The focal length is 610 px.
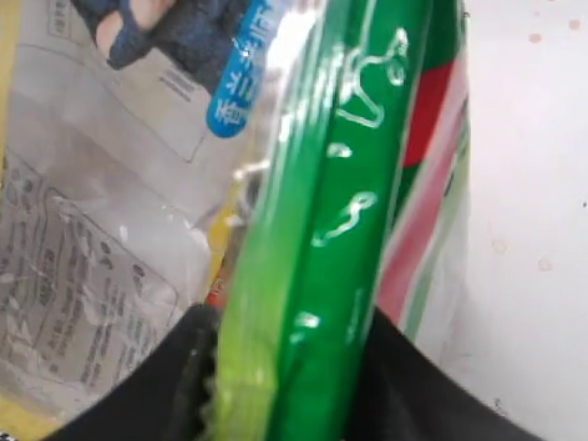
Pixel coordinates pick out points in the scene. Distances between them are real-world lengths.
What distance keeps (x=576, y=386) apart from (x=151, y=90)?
24.6 cm

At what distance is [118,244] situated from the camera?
0.705 ft

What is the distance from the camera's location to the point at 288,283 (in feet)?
0.280

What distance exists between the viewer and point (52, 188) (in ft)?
0.683

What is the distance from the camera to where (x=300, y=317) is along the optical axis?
0.085m

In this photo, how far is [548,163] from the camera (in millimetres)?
315

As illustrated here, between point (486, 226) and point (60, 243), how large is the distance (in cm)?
20.3

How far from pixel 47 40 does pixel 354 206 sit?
0.121 meters

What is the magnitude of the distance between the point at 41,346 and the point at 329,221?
0.619 feet

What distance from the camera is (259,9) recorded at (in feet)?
0.444

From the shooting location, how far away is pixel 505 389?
300mm

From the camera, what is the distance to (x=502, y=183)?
1.035ft

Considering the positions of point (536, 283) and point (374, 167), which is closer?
point (374, 167)

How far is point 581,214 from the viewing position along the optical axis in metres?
0.310

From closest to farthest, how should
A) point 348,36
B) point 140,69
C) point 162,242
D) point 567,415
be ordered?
point 348,36
point 140,69
point 162,242
point 567,415

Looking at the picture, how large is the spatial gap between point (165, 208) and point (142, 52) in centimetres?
6.0

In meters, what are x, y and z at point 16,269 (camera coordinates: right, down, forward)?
(-0.103, 0.018, 0.227)

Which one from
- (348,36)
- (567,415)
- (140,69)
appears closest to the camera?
(348,36)

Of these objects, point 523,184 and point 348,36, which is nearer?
point 348,36

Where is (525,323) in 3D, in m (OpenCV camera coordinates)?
(0.112, 0.050, 0.304)

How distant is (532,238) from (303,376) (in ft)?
0.832

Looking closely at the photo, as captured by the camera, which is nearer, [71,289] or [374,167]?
[374,167]

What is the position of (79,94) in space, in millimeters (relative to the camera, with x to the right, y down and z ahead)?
(-63, -37, 179)
